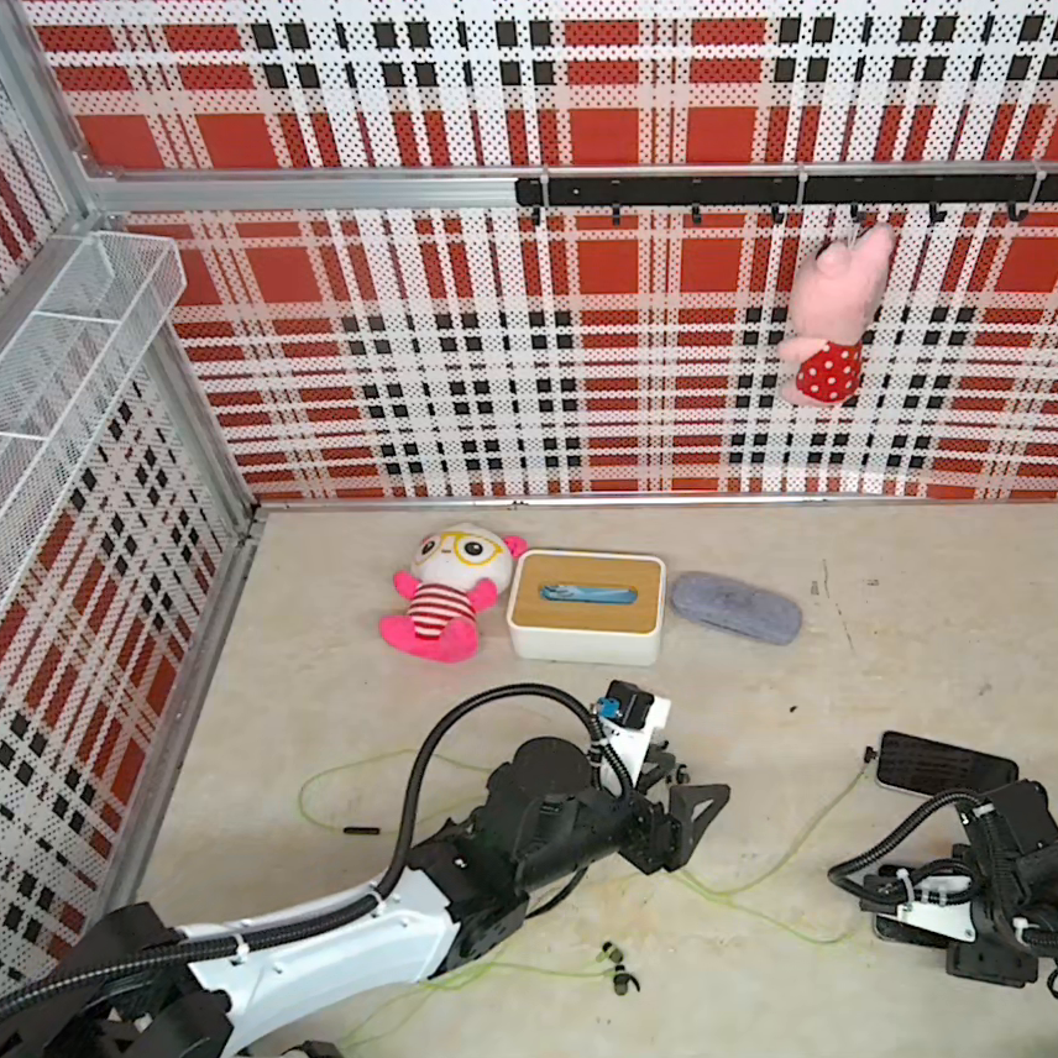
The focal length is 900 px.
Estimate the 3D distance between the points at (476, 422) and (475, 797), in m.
0.499
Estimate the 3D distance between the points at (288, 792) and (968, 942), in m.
0.687
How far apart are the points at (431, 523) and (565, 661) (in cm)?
30.1
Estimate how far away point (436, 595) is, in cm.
106.4
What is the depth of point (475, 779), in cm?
98.2
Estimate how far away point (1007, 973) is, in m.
0.761
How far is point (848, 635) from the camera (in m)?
1.094
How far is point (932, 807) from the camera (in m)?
0.695
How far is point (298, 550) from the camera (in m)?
1.198
